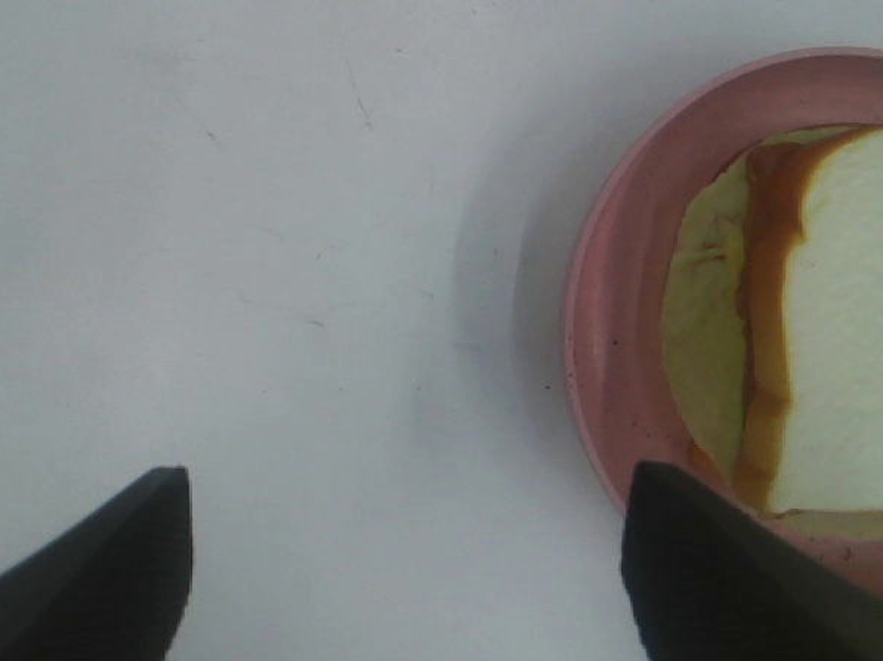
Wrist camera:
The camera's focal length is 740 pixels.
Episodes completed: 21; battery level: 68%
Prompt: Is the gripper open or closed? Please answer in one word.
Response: Open

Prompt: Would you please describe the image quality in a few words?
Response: Slightly soft and grainy

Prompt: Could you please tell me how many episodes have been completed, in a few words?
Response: 21 episodes

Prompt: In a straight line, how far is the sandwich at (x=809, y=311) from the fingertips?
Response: 18.4 centimeters

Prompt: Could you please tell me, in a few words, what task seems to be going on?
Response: Making or handling a sandwich

